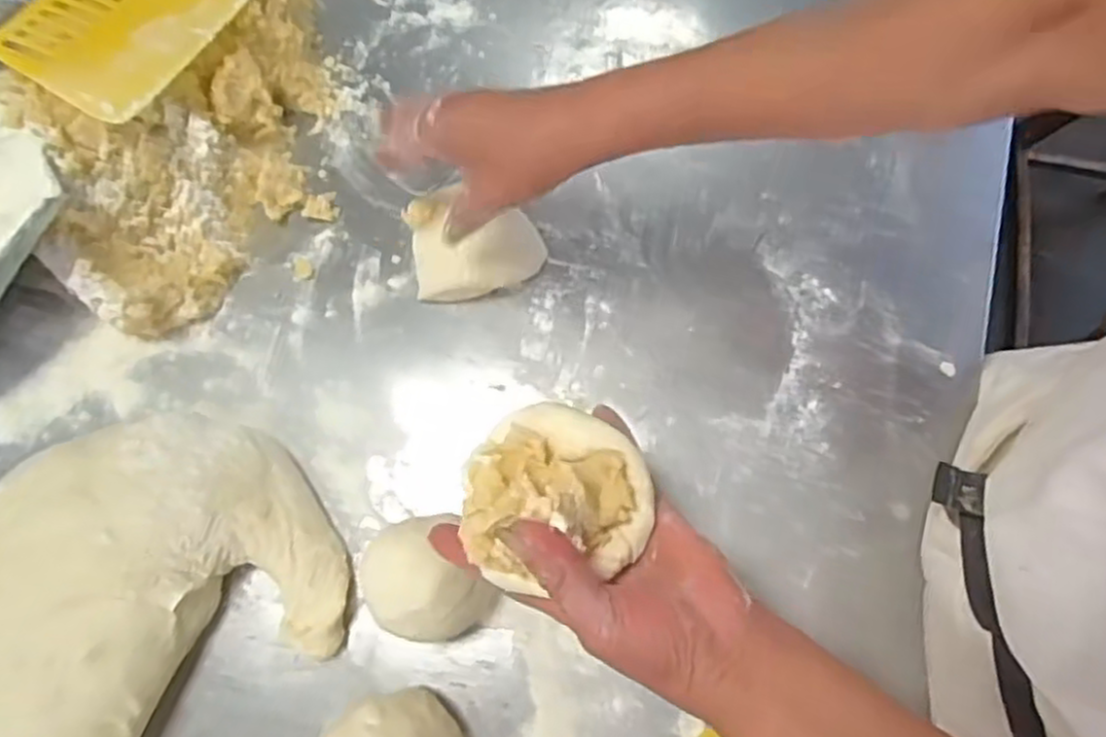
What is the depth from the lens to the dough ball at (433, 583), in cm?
47.0
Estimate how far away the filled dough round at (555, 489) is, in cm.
37.4
